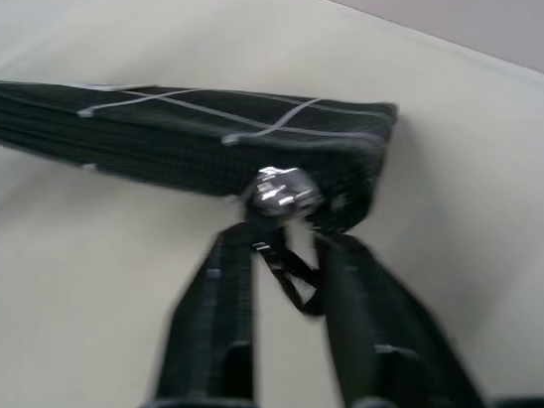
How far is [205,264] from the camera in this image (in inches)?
2.94

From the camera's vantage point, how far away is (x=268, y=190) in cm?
9.4

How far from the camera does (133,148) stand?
0.357 feet

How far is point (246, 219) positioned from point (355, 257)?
0.026 m

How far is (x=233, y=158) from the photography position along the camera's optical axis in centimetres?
10.1

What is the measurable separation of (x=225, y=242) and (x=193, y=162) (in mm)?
32

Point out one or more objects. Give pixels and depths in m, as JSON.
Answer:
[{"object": "metal zipper slider", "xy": [281, 192], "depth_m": 0.093}]

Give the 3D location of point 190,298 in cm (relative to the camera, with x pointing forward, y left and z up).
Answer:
(6.9, 1.4, -1.7)

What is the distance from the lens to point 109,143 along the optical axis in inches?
4.40

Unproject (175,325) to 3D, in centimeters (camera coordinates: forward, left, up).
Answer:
(6.5, 1.6, -2.0)

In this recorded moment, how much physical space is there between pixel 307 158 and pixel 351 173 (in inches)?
0.47

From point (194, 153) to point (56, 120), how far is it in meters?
0.055

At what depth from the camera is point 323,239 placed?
0.091 m

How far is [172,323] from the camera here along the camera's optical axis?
0.217ft

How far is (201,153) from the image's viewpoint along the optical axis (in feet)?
0.337
